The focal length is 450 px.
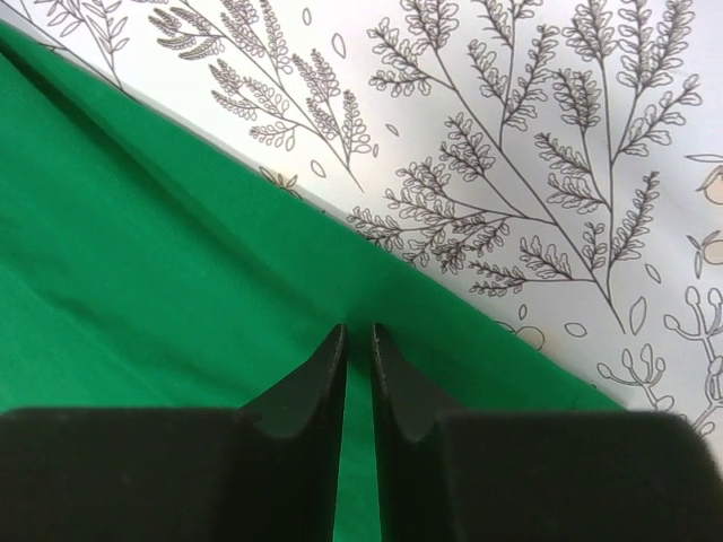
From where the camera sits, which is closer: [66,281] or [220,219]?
[220,219]

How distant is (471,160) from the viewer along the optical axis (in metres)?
0.131

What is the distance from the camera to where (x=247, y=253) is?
0.514 ft

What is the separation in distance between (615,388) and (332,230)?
102mm

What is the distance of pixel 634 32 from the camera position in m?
0.111

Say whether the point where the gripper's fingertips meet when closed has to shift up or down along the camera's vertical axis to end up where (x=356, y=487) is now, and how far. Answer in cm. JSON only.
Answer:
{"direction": "down", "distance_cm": 6.3}

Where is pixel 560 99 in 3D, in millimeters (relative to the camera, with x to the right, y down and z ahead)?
(54, -48, 120)

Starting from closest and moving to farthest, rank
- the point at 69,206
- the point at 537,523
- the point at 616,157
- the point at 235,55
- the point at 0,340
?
the point at 537,523 < the point at 616,157 < the point at 235,55 < the point at 69,206 < the point at 0,340

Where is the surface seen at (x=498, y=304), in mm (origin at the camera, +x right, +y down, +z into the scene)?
(43, 9, 140)

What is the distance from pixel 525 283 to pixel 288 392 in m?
0.083

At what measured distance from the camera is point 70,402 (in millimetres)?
205

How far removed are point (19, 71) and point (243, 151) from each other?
0.089 meters

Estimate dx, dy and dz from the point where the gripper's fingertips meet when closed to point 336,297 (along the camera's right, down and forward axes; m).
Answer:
(-0.008, -0.012, 0.004)

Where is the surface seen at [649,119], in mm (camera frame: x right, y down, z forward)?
(75, -41, 115)

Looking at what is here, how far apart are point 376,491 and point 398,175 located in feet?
0.389

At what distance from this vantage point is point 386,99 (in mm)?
133

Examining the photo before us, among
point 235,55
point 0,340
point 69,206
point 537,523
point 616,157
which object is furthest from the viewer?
point 0,340

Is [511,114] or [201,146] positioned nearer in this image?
[511,114]

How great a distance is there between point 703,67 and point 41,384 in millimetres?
275

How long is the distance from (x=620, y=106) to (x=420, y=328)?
0.281 ft

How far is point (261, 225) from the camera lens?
152 mm

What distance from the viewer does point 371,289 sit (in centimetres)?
15.0

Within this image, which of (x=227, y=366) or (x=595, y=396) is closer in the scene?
(x=595, y=396)

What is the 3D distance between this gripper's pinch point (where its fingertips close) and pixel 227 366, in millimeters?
59

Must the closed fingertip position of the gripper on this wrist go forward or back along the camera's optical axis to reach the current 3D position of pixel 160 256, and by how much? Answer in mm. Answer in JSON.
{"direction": "forward", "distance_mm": 19}

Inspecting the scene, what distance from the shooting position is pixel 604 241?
12.7 centimetres

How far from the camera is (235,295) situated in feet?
0.536
